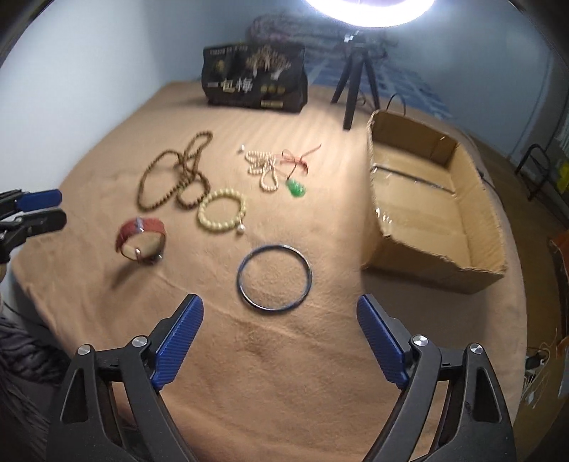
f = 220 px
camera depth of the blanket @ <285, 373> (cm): 16
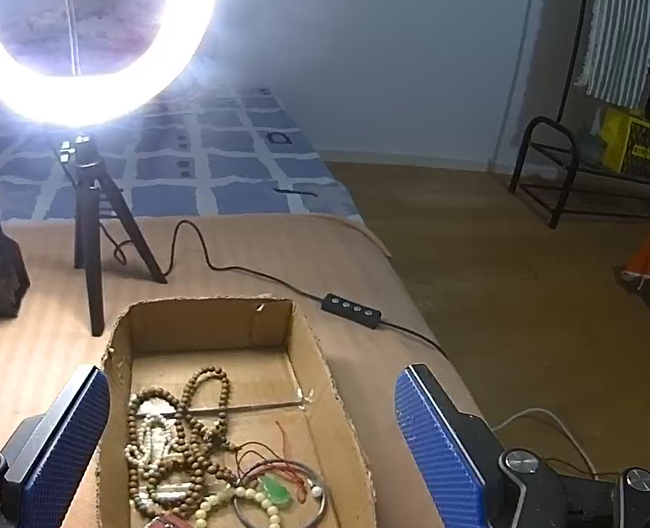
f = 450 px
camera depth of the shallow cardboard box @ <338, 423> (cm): 33
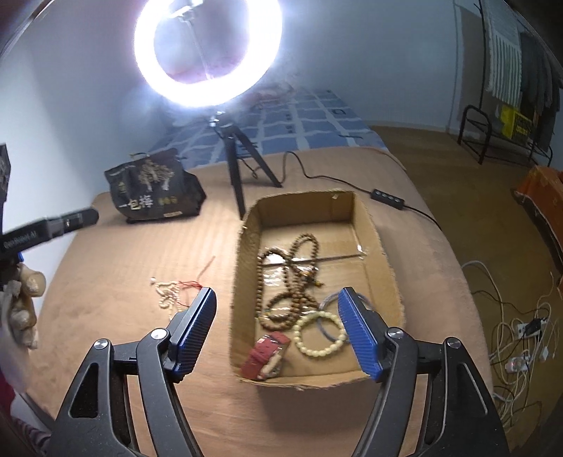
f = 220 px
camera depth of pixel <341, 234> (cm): 34
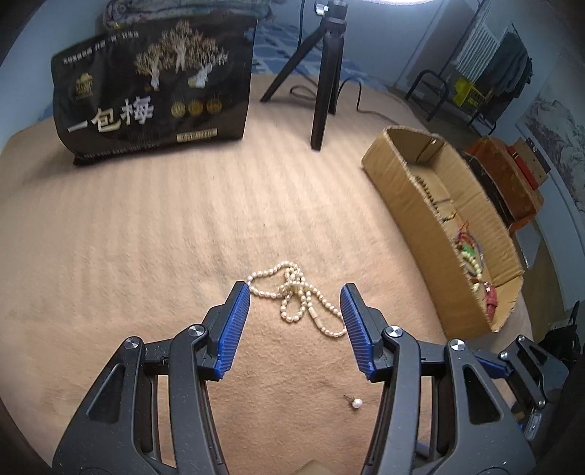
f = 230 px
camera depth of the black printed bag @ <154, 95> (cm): 17
